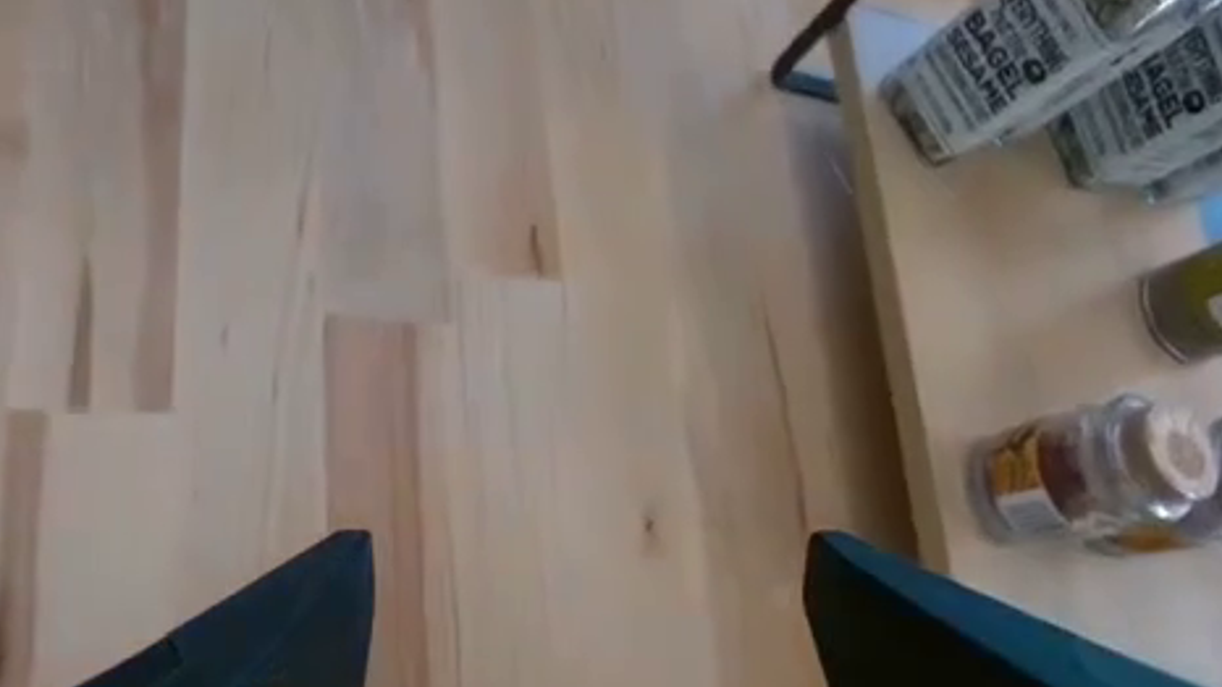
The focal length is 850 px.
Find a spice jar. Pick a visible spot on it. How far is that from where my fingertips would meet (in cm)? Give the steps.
Where the fingertips would meet: pixel (595, 564), depth ~ 10.9 cm
Spice jar: pixel (1102, 470), depth ~ 25.3 cm
Ahead = object depth - fingertip depth = 25.3 - 10.9 = 14.4 cm
Right of the fingertips ~ 16.7 cm
Down from the fingertips ~ -0.3 cm
Straight-line distance = sqrt(ahead**2 + right**2 + down**2) = sqrt(14.4**2 + 16.7**2 + (-0.3)**2) = 22.1 cm
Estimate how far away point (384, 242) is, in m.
0.29
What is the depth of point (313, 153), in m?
0.29
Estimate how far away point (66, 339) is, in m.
0.24
